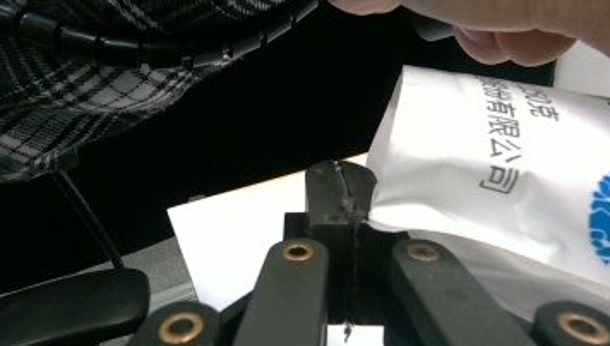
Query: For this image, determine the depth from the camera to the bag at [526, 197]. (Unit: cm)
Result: about 8 cm
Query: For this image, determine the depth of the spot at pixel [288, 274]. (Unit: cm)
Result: about 7 cm
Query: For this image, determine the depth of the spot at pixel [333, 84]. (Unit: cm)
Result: about 95 cm
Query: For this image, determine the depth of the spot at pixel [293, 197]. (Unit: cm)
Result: about 43 cm
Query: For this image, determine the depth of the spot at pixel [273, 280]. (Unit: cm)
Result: about 7 cm
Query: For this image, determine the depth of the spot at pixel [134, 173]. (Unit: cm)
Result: about 94 cm
